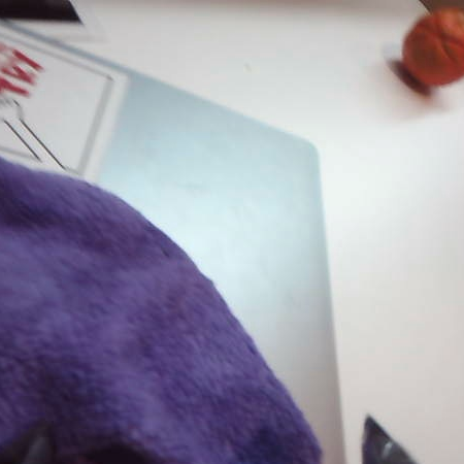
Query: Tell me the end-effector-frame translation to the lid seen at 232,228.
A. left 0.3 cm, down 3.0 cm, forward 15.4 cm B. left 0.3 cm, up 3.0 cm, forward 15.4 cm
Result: A
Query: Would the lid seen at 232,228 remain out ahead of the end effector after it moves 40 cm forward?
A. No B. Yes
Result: A
